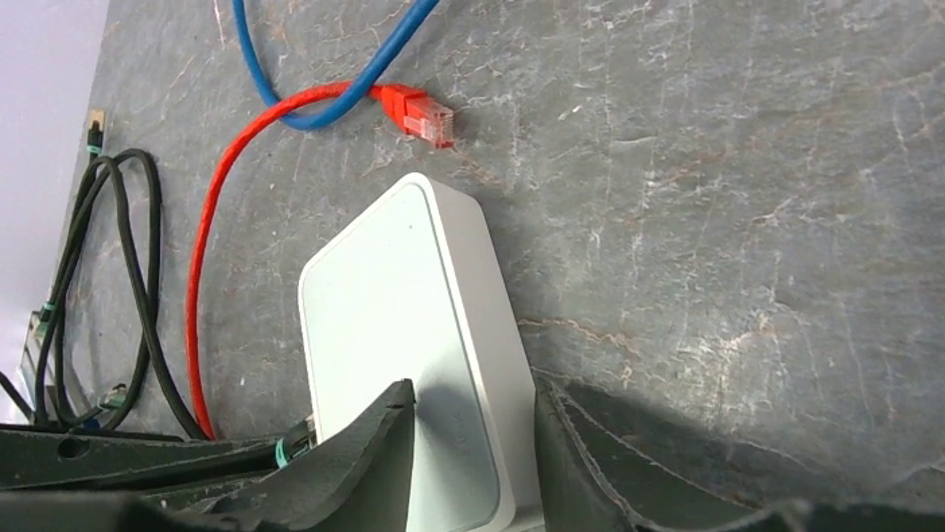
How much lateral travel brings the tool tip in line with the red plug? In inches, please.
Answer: 0.7 left
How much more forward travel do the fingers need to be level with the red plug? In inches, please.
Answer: 3.6
